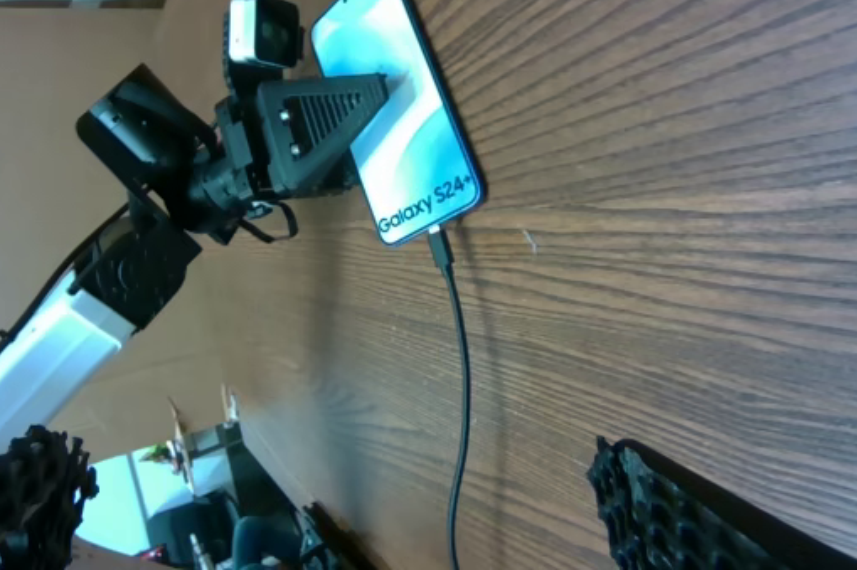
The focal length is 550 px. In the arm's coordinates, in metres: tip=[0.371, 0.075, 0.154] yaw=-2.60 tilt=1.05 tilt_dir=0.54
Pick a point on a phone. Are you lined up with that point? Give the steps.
Phone: pixel (413, 155)
Going straight down, the gripper lands at: (812, 271)
Gap right in the picture ≈ -0.198 m
Gap up in the picture ≈ -0.003 m
Picture right, in the arm's axes = (cos(yaw), sin(yaw)) = (cos(-2.60), sin(-2.60)) = (-0.857, -0.516)
Picture up, in the arm's axes = (-sin(yaw), cos(yaw)) = (0.516, -0.857)
Move = gap right · picture right + gap up · picture up = -0.198 · (-0.857, -0.516) + (-0.003) · (0.516, -0.857) = (0.168, 0.105) m
Target = tip + move = (0.371, 0.075) + (0.168, 0.105) = (0.539, 0.180) m
Length of the move = √(0.168² + 0.105²) = 0.198 m
Lined up (within 0.02 m)? 0.198 ≥ 0.02, so no
